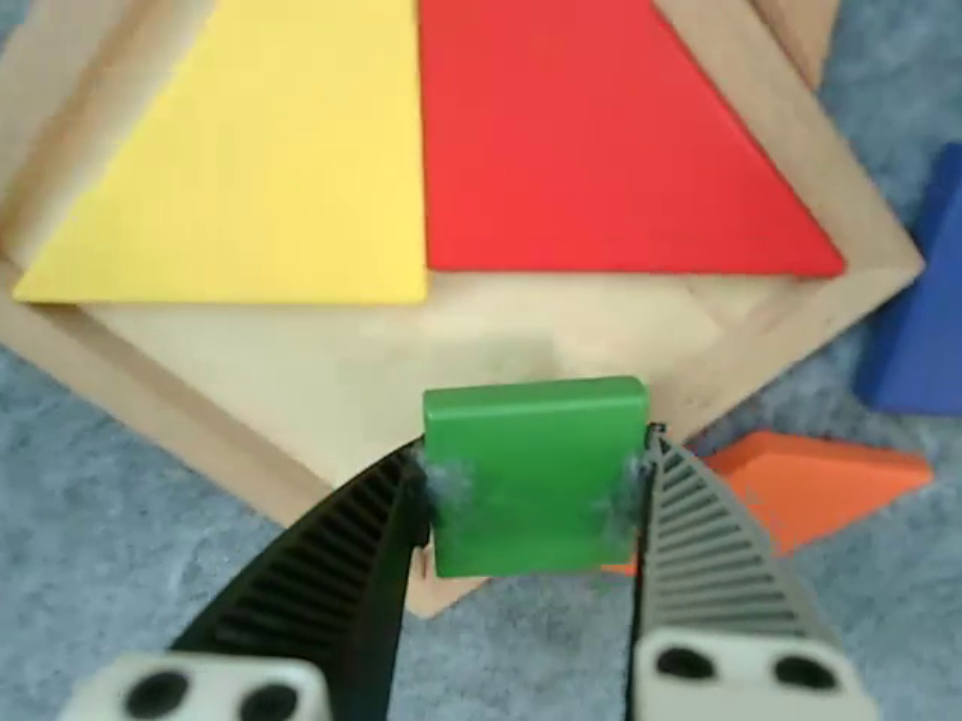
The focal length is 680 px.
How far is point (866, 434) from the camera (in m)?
0.138
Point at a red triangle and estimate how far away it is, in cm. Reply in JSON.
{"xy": [586, 149], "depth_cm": 10.0}
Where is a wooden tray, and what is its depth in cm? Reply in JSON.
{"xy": [278, 401], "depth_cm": 13.0}
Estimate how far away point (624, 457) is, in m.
0.111
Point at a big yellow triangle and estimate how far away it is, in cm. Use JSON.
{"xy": [262, 184], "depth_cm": 10.2}
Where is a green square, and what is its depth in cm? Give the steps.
Location: (529, 458)
Endpoints: (430, 482), (628, 472)
Span in the image = √((628 - 430)² + (482 - 472)²) = 198 px
True span ≈ 3.3 cm
Distance = focal length × true span / span in the image = 680 × 3.3 / 198 = 11.3 cm
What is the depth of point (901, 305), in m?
0.117
